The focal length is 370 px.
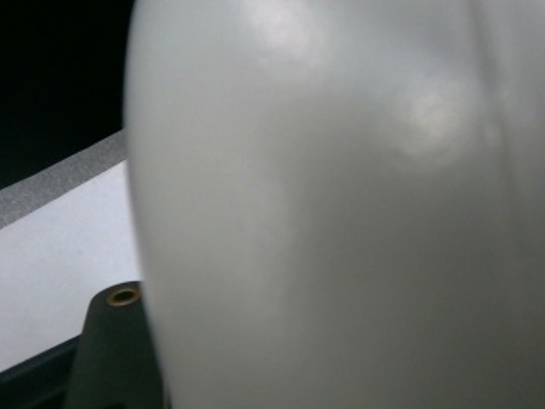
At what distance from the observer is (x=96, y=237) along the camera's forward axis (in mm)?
397

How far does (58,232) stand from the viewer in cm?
40.3

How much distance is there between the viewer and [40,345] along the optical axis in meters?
0.32

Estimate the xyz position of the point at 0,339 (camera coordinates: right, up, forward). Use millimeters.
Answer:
(-227, -114, 327)

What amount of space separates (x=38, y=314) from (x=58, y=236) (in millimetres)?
89

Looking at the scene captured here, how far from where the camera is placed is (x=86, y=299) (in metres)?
0.35

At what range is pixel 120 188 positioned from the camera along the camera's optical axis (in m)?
0.45

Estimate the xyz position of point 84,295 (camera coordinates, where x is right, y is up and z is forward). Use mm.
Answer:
(-172, -84, 352)

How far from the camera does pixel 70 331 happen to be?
12.93 inches

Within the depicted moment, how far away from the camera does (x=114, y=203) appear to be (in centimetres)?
43.0

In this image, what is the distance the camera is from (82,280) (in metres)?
0.36

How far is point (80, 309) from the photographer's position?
1.125ft

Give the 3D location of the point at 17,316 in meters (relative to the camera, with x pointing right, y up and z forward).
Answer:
(-0.223, -0.098, 0.340)
